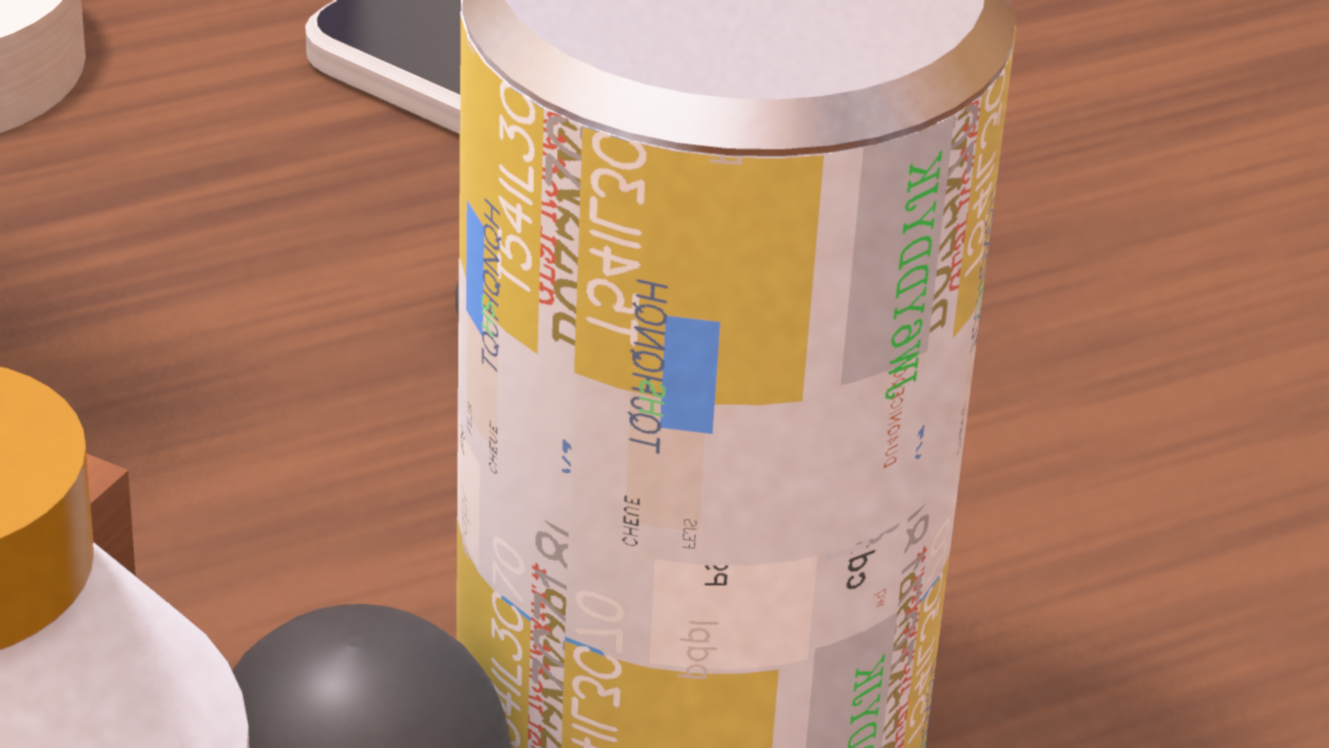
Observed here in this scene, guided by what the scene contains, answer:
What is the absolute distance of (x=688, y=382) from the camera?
371 mm

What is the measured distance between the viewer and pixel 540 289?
37.3cm

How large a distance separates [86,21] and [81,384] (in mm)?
115

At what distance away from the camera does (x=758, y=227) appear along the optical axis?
35.8 centimetres

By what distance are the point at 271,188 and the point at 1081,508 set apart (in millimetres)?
157

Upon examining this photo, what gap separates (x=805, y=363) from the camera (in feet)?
1.216

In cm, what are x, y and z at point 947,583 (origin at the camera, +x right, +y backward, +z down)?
(4.3, -47.7, 3.1)

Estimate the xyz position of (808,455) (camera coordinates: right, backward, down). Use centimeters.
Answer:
(1.7, -37.9, 1.0)

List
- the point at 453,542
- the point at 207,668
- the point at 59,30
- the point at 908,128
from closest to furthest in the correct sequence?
the point at 207,668 → the point at 908,128 → the point at 453,542 → the point at 59,30

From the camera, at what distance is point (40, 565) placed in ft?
0.963

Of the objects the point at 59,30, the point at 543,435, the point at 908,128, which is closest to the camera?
the point at 908,128

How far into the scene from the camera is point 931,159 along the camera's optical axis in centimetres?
36.2

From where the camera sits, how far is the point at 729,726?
0.403 m

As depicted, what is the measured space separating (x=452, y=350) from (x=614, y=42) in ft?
0.538

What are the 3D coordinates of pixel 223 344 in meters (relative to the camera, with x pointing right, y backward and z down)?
(-0.072, -0.518, -0.005)

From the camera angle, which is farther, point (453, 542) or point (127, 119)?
point (127, 119)

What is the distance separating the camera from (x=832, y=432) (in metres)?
0.379

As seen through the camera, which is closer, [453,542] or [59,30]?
[453,542]

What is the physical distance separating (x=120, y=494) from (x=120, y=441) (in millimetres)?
85

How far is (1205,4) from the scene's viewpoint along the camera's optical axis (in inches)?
24.52

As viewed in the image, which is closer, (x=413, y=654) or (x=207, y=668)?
(x=207, y=668)

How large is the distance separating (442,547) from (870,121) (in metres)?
0.146

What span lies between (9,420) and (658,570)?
108 millimetres
